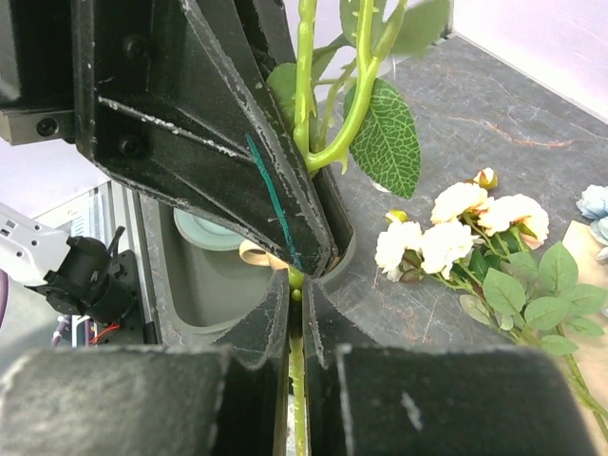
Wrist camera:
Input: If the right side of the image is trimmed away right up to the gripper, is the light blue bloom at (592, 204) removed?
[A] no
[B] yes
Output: B
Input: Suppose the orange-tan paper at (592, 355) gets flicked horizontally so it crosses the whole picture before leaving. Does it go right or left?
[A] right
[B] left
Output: B
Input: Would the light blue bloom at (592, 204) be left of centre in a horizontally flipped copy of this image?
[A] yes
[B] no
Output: A
